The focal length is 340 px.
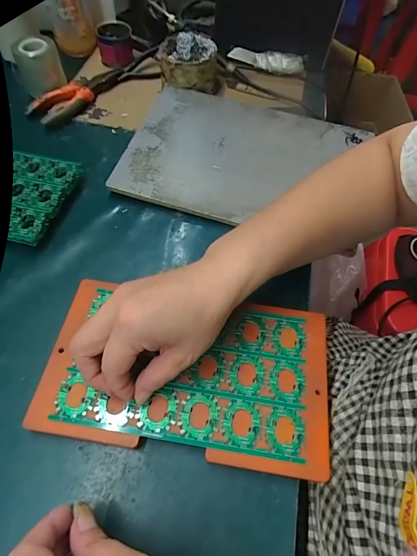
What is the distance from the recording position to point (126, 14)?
1.817 feet

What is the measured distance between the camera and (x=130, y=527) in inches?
9.83

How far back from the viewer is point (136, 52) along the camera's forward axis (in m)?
0.591

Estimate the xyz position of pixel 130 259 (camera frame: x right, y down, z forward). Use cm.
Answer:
(-8.7, -2.1, 38.0)

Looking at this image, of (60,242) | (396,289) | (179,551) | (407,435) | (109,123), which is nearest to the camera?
(407,435)

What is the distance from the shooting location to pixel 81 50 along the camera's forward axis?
58.8 cm

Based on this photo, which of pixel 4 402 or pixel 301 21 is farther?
pixel 301 21

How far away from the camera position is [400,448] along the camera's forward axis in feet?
0.679

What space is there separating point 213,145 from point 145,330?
0.307 meters

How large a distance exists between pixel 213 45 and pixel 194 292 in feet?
1.439

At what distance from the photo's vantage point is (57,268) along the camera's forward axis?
1.210 ft

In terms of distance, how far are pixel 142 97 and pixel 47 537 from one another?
1.799ft

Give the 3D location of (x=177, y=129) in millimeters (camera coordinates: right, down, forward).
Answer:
(-42, -199, 458)

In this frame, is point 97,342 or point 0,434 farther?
point 0,434

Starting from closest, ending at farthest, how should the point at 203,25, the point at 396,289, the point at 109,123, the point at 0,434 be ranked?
1. the point at 0,434
2. the point at 109,123
3. the point at 203,25
4. the point at 396,289

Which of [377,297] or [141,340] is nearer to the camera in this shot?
[141,340]

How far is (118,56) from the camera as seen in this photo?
0.555 metres

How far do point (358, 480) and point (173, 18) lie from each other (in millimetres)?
665

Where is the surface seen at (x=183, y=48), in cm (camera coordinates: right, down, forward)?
(-3.6, -32.8, 48.8)

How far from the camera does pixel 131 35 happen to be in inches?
23.07

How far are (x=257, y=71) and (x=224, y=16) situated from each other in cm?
15.9

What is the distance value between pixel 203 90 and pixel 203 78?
20mm

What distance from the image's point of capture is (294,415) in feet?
0.904
